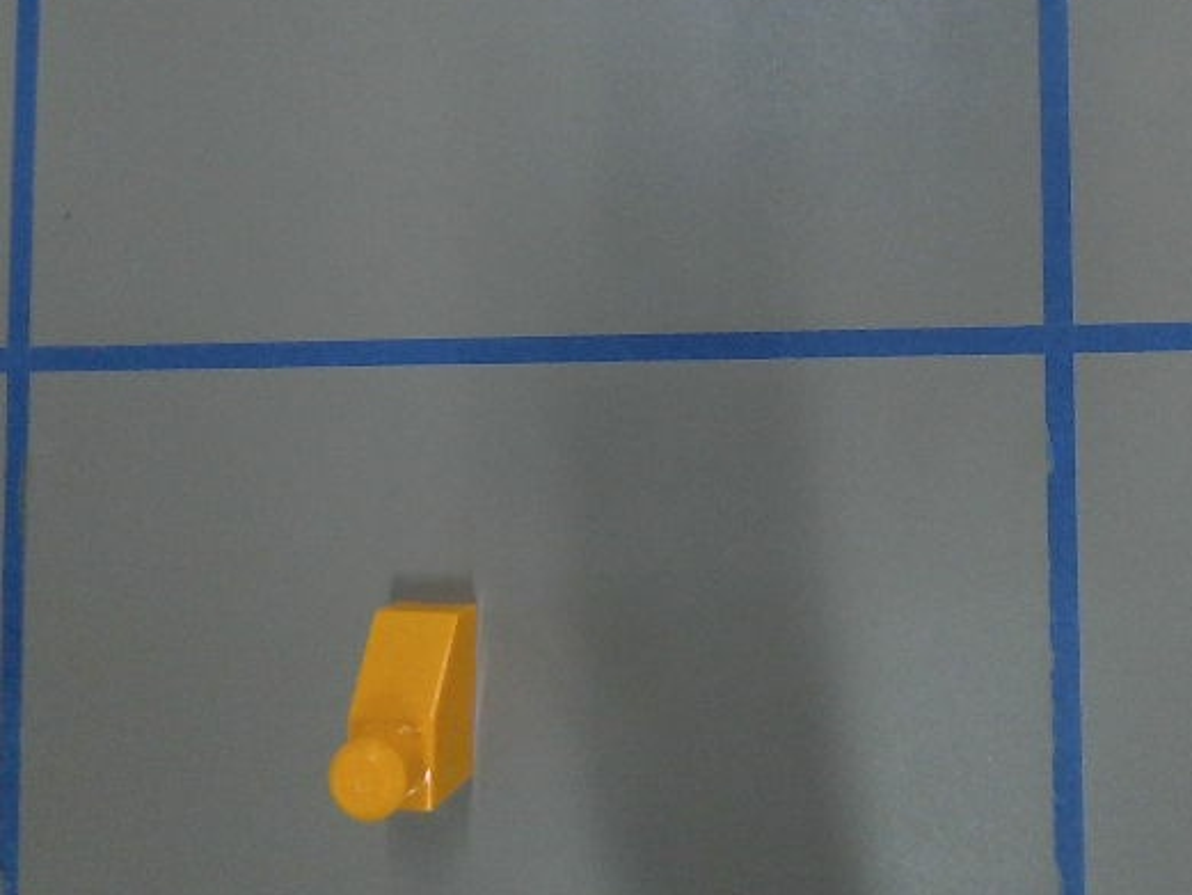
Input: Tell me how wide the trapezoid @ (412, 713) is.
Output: about 0.04m
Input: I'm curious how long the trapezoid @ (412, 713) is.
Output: about 0.07m
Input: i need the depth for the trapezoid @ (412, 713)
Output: about 0.36m
